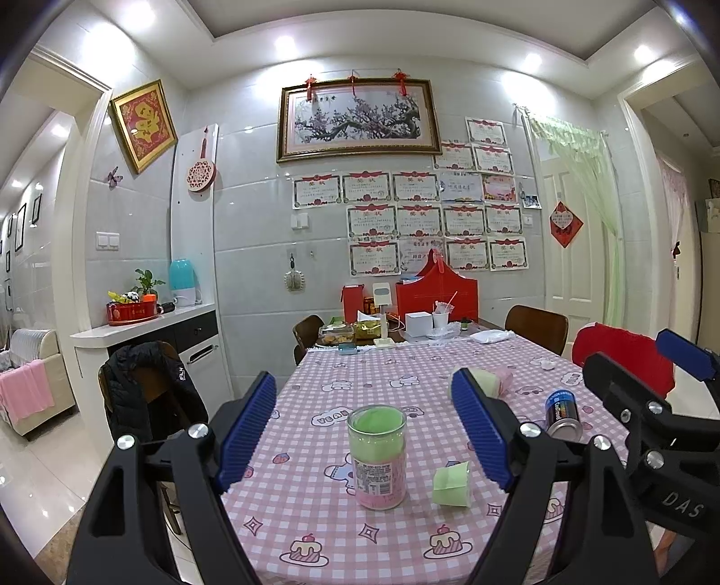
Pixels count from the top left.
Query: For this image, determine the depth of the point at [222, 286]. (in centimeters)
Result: In this image, the depth of the point at [222, 286] is roughly 154.3 centimeters.
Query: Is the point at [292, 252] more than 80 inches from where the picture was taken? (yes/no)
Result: No
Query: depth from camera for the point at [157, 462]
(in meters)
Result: Looking through the camera, the point at [157, 462] is about 0.058 meters away.
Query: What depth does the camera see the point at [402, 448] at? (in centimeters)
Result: Relative to the camera, the point at [402, 448] sits at a depth of 28.6 centimeters.
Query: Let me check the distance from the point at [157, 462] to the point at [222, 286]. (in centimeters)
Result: In the real scene, the point at [157, 462] and the point at [222, 286] are separated by 168.6 centimeters, point to point.
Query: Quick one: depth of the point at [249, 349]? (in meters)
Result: In camera coordinates, the point at [249, 349] has a depth of 1.583 meters.
